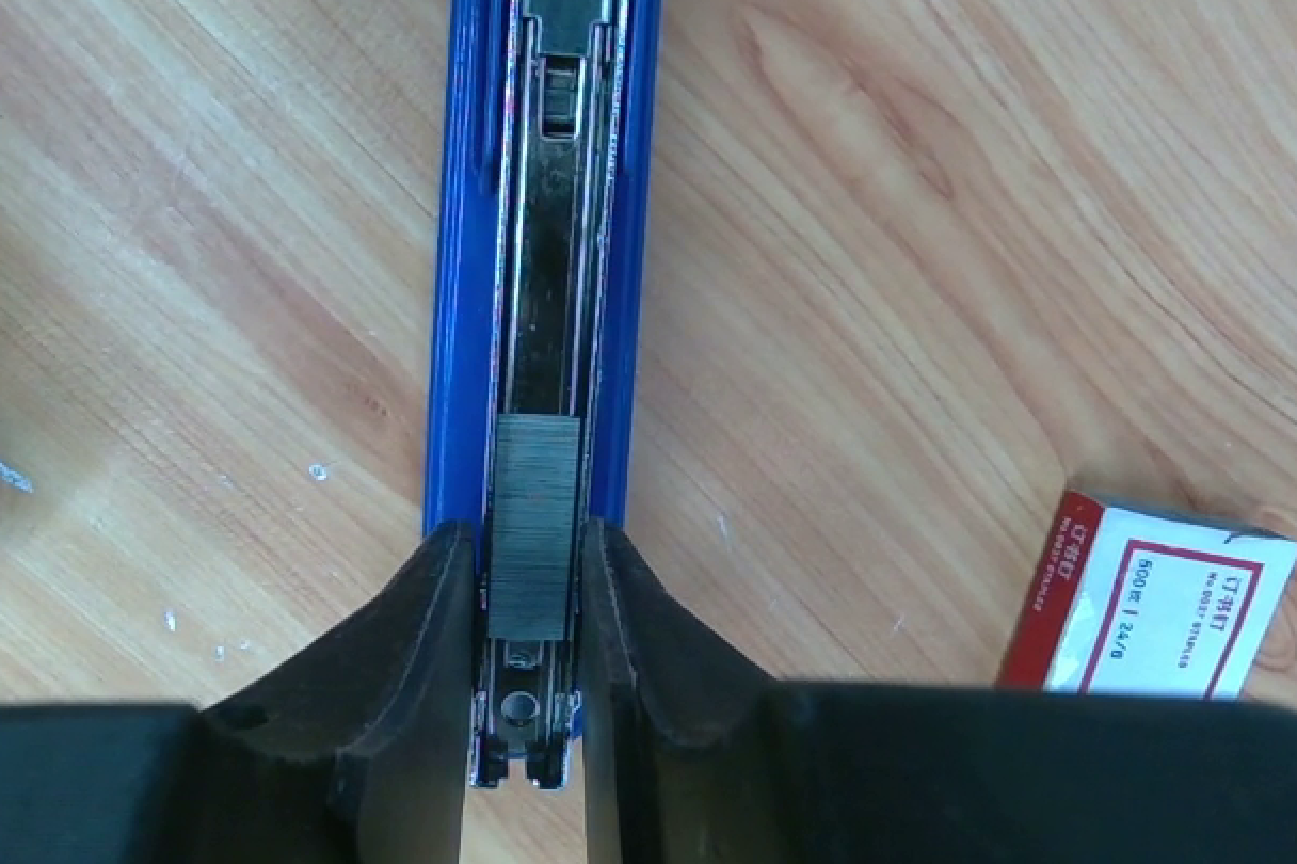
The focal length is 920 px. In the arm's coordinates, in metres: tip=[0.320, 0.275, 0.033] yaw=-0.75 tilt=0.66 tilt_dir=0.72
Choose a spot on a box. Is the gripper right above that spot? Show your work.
Box: pixel (1155, 589)
Spot straight below the gripper: (485, 547)
Offset right in the image ~ 0.123 m
Offset up in the image ~ -0.014 m
Image right, in the arm's axes = (cos(yaw), sin(yaw)) = (cos(-0.75), sin(-0.75)) = (0.732, -0.682)
Image up, in the arm's axes = (-sin(yaw), cos(yaw)) = (0.682, 0.732)
Move = offset right * image right + offset up * image up = 0.123 * (0.732, -0.682) + (-0.014) * (0.682, 0.732) = (0.080, -0.094) m
Target = tip + move = (0.320, 0.275) + (0.080, -0.094) = (0.400, 0.181) m
Length of the move = sqrt(0.080**2 + (-0.094)**2) = 0.123 m
Lined up (within 0.02 m)? 0.123 >= 0.02, so no
